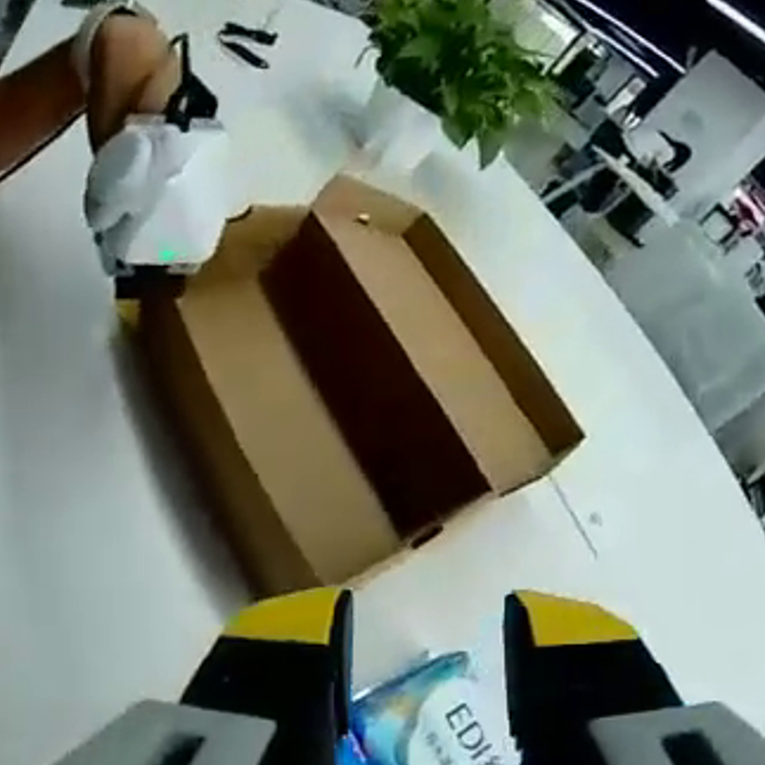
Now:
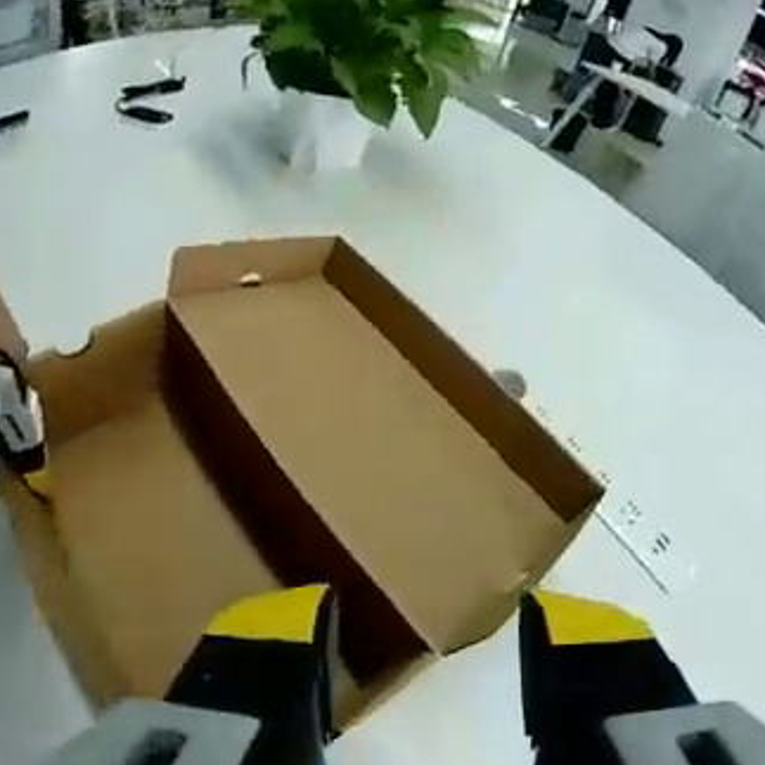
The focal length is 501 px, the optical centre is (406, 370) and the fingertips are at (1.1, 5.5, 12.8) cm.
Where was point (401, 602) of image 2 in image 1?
[469, 450]
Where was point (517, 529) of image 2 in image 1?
[524, 443]
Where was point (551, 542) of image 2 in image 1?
[544, 461]
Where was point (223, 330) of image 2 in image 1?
[351, 245]
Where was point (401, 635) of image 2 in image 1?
[461, 478]
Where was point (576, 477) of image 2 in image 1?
[566, 421]
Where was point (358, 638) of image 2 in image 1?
[405, 499]
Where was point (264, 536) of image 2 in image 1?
[337, 411]
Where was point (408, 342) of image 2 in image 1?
[463, 301]
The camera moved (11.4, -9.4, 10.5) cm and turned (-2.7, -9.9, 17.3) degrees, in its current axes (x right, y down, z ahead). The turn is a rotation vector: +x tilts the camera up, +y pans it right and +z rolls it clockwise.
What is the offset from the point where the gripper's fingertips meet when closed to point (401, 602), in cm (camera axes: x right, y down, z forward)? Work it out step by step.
Match in image 1: (469, 450)
Lens distortion: too large to triangulate
Depth by eye ≈ 22.3 cm
Right of the camera ≈ -0.3 cm
Down from the camera ≈ 11.2 cm
Offset = (right, down, depth) - fingertips = (-0.3, 11.2, 22.3) - (1.1, 5.5, 12.8) = (-1.4, 5.7, 9.5) cm
Between the fingers? no
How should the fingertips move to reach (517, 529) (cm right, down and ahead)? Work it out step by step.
Match in image 1: (524, 443)
Lens distortion: small
Corrected for the turn = (524, 443) rotated by (2.7, 9.9, -17.3) degrees = (632, 369)
Disparity in y = 369 - 529 = -160 px
Pixels from centre = 369 - 370 = -1 px
Depth = (focal length · move down - pixels from centre · move ahead) / disparity = (501 · (-9.4) - (-1) · 10.5) / (-160) = (-4709.4 - (-10.5)) / (-160) = -4698.9 / (-160) = 29.4 cm
Right of the camera ≈ 6.9 cm
Down from the camera ≈ 9.9 cm
Offset = (right, down, depth) - fingertips = (6.9, 9.9, 29.4) - (1.1, 5.5, 12.8) = (5.8, 4.4, 16.6) cm
Between the fingers? no
